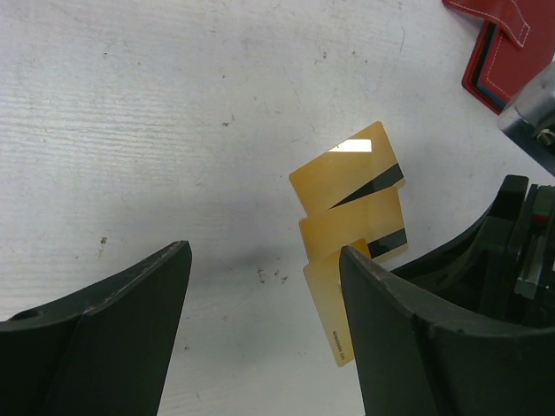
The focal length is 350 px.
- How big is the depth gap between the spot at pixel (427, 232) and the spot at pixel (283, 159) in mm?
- Just about 51 millimeters.
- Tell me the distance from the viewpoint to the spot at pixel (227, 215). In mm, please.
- Somewhere near 218 millimeters.
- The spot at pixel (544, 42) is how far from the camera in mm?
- The camera is 291 millimeters from the spot at pixel (544, 42).
